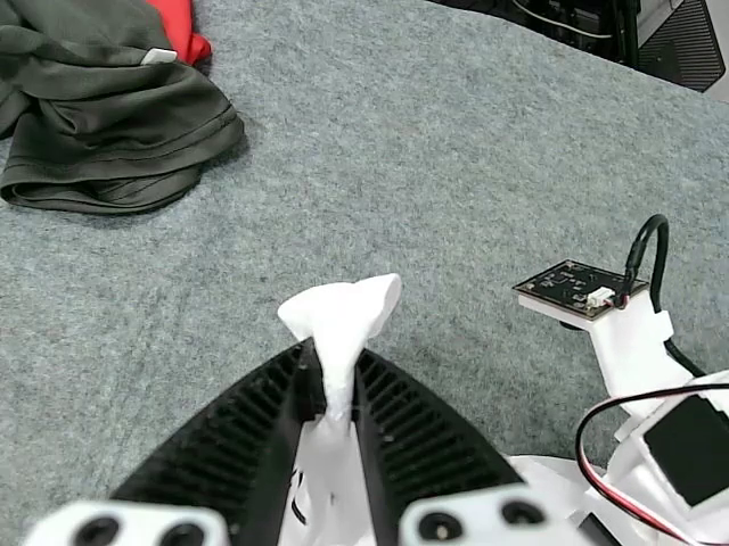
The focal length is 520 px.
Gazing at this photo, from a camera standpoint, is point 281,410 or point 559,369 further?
point 559,369

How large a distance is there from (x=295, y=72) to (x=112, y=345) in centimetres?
22.5

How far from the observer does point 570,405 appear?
304 mm

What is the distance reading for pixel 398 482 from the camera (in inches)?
3.47

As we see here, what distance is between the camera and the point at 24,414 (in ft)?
0.825

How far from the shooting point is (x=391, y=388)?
4.42 inches

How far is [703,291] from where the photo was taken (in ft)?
1.177

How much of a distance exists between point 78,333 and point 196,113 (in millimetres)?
140

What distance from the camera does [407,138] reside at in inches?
14.46

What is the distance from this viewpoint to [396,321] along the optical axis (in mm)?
307

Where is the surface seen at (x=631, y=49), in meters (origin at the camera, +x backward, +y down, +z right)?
(-1.228, -0.517, 0.664)

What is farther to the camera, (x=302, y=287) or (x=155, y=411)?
(x=302, y=287)

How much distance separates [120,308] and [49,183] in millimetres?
81

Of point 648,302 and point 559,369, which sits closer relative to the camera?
point 648,302

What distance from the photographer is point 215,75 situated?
358 millimetres

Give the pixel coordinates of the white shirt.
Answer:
(343, 313)

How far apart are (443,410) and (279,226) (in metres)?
0.230

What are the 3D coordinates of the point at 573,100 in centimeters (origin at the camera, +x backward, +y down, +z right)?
(-41.5, -13.4, 17.8)
